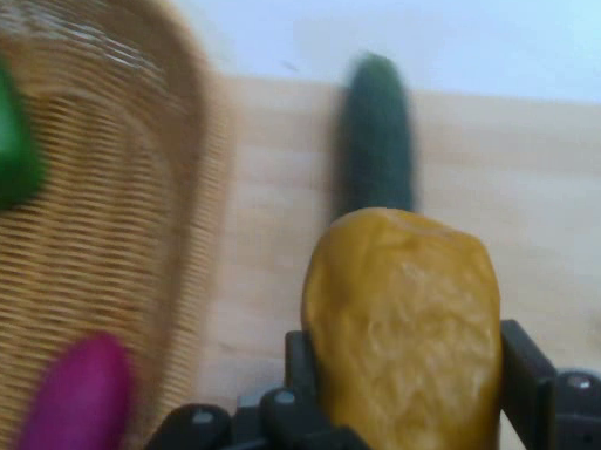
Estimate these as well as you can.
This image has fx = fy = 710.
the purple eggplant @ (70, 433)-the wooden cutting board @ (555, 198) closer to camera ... The purple eggplant
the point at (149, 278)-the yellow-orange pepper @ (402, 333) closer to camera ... The yellow-orange pepper @ (402, 333)
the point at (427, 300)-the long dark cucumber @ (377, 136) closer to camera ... The point at (427, 300)
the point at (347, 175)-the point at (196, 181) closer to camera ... The point at (196, 181)
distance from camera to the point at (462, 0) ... 0.433 m
